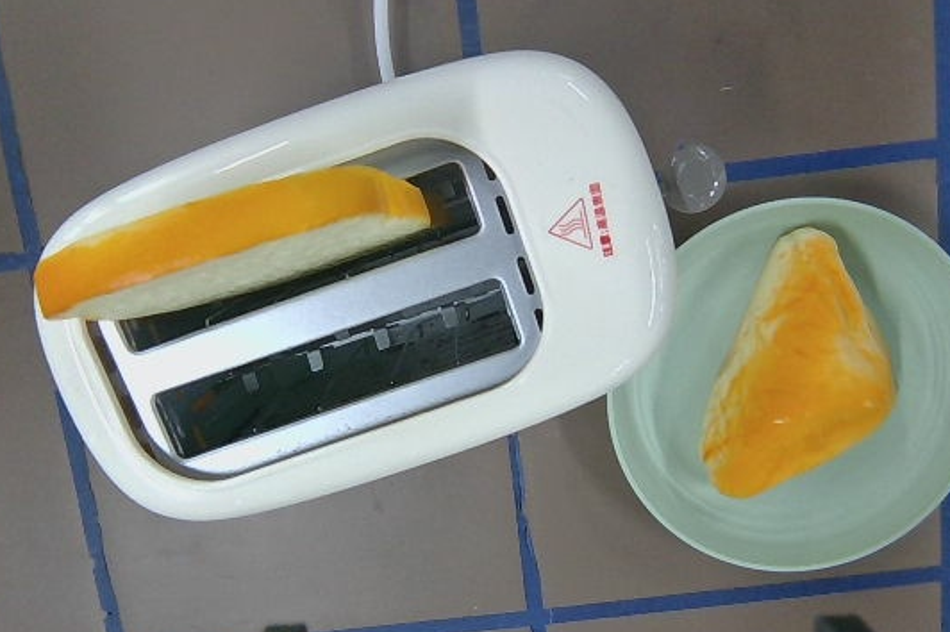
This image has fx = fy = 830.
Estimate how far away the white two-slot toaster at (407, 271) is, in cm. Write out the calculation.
Actual size ≈ 21.7 cm
Opposite edges: (59, 390), (657, 186)
Size in the image = √((657 − 59)² + (390 − 186)²) = 632 px
Depth = focal length × actual size / size in the image = 830 × 21.7 / 632 = 28.5 cm
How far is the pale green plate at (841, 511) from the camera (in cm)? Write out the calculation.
Actual size ≈ 19.8 cm
Opposite edges: (727, 559), (889, 214)
Size in the image = √((889 − 727)² + (559 − 214)²) = 381 px
Depth = focal length × actual size / size in the image = 830 × 19.8 / 381 = 43.1 cm
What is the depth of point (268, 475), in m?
0.294
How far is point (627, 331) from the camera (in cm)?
28.5
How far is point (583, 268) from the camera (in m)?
0.279
